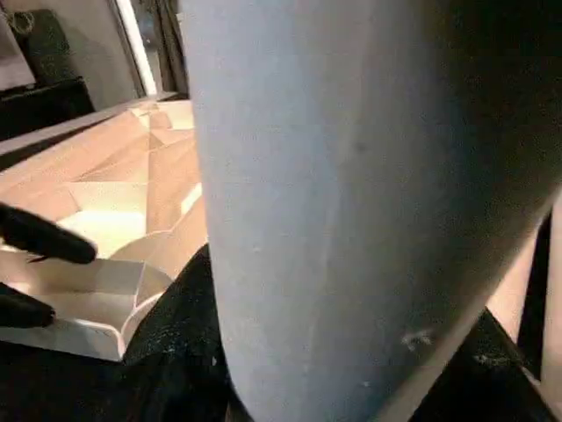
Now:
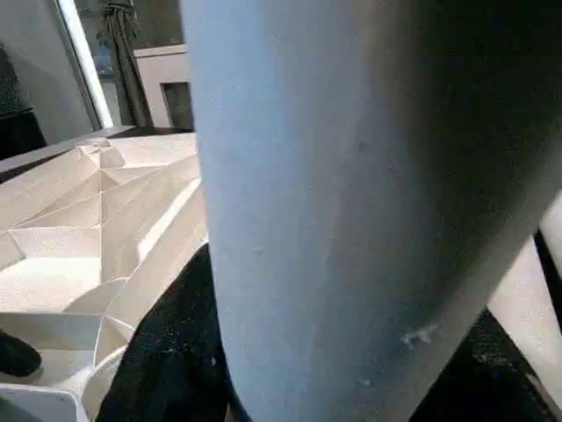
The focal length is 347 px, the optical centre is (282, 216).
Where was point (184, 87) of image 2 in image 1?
hidden
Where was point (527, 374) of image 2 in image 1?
on the gripper
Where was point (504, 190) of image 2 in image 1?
on the gripper
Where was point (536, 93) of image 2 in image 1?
on the gripper
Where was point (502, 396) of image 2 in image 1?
on the gripper
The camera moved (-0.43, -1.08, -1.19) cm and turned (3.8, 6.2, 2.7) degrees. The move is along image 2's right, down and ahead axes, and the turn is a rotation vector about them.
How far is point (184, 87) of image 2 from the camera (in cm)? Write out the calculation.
In image 1: hidden, so can't triangulate
Depth ≈ 100.4 cm
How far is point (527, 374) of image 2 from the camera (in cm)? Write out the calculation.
In image 1: it moves with the camera, so can't triangulate
Depth ≈ 6.7 cm
